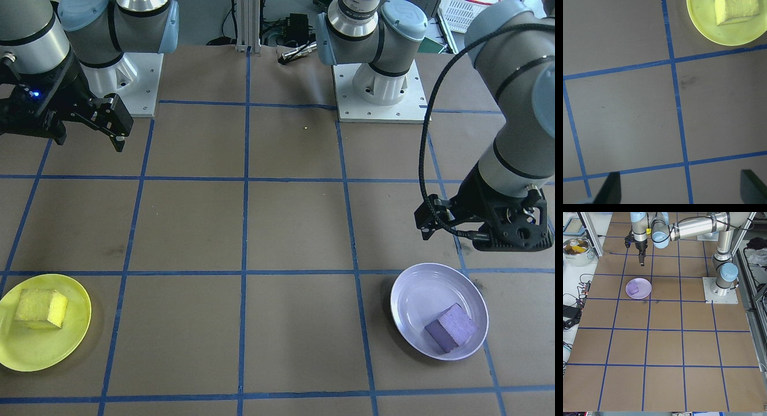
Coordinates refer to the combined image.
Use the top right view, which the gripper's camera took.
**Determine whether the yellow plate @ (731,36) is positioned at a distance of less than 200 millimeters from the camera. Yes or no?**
no

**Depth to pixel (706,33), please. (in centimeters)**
40.0 centimeters

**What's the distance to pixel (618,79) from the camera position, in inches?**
16.9 inches

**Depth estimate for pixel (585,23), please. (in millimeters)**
408 millimeters

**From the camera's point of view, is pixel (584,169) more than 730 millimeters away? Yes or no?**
no

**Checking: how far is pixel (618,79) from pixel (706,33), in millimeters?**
209 millimeters

